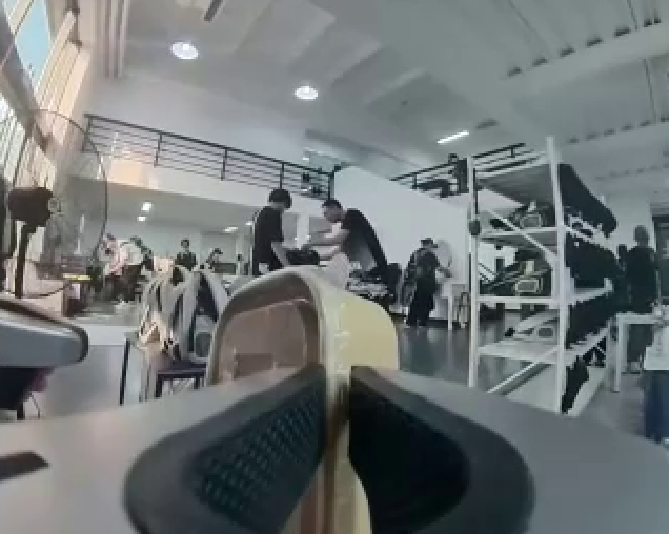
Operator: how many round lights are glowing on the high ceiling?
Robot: there are two round lights glowing up there.
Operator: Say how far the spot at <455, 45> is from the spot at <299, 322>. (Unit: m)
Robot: 2.46
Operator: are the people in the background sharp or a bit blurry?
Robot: they're a bit blurry and lacking in detail.
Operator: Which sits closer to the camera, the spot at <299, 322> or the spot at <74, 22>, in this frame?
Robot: spot at <299, 322>
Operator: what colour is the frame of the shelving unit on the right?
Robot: white
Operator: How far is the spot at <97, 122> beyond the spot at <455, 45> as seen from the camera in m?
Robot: 2.87
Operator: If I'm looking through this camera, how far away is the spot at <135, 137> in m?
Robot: 5.13
